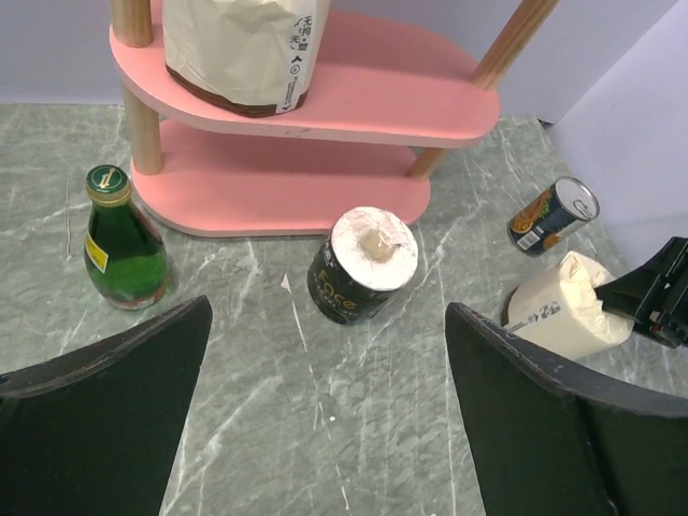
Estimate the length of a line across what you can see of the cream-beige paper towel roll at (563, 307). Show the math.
Actual size ≈ 11.0 cm
Endpoints: (540, 273), (594, 352)
Apparent size = sqrt((594 - 540)^2 + (352 - 273)^2) = 96 px
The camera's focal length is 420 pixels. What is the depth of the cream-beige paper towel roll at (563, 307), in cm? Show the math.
Depth = focal length * actual size / apparent size = 420 * 11.0 / 96 = 48.1 cm
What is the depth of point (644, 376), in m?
0.61
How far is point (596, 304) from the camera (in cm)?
48.8
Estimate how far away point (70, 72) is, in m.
0.51
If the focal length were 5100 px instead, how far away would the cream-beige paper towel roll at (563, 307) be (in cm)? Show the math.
Depth = focal length * actual size / apparent size = 5100 * 11.0 / 96 = 584.4 cm
